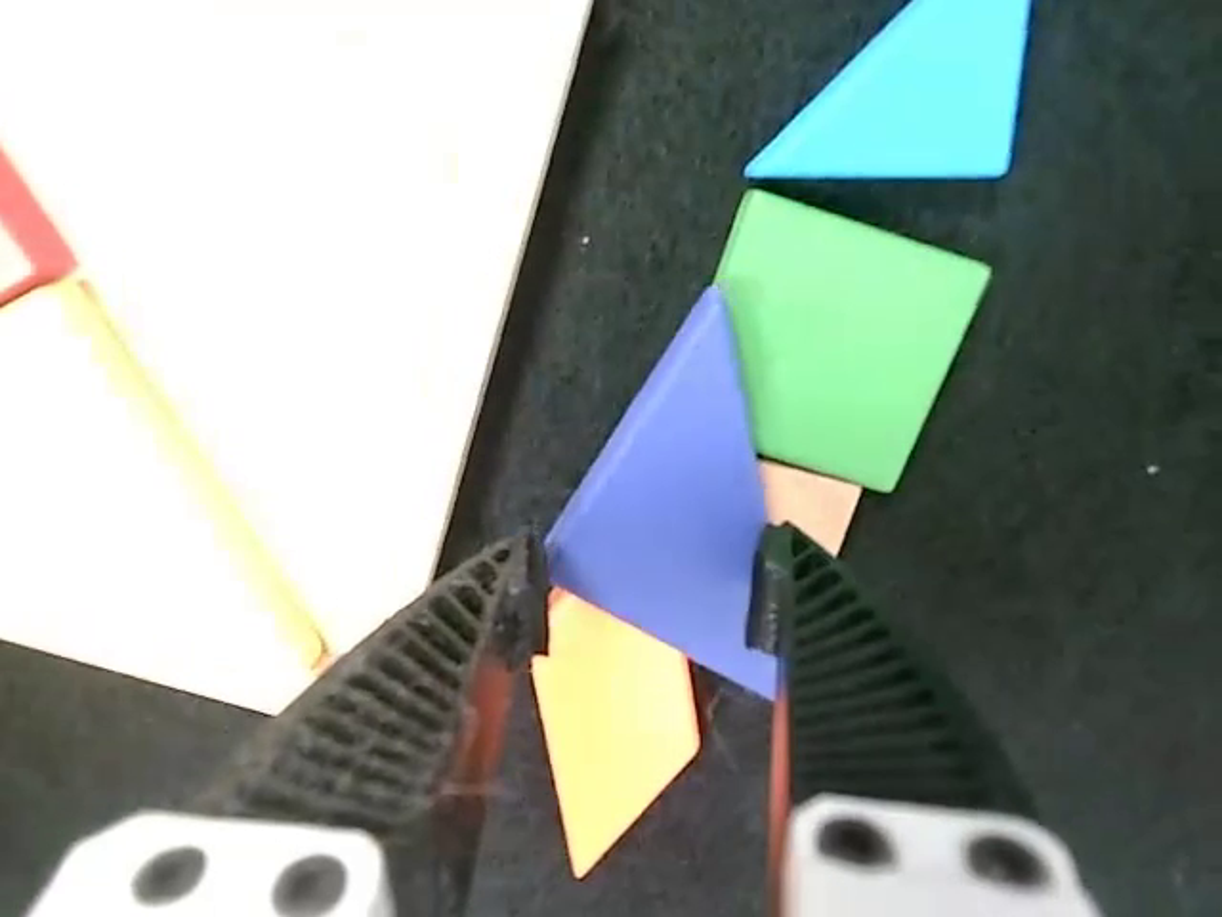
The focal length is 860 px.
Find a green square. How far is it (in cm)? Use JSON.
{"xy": [850, 335], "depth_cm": 12.7}
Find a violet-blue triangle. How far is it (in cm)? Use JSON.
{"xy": [659, 497], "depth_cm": 12.6}
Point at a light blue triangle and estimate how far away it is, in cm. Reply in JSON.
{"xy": [917, 98], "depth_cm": 11.5}
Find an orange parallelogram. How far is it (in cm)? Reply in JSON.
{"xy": [611, 717], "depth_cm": 14.0}
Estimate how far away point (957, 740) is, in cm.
8.8
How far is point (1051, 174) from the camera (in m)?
0.13
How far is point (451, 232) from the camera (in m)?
0.13
